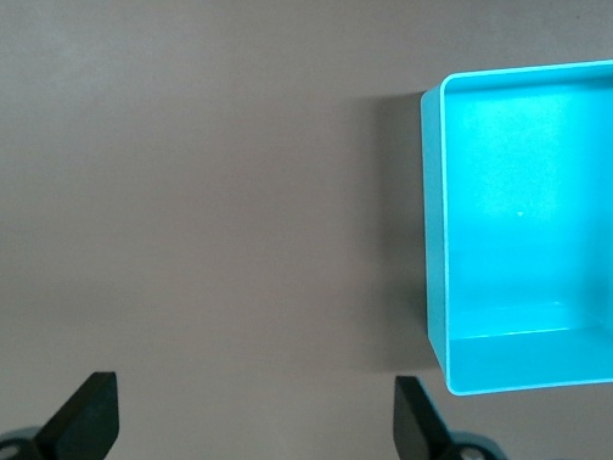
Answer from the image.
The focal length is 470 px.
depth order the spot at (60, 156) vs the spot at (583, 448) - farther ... the spot at (583, 448)
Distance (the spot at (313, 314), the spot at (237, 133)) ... 233 millimetres
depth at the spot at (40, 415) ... 592 millimetres
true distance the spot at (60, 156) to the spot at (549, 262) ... 584 millimetres
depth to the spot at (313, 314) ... 576 millimetres
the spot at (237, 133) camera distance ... 525 millimetres
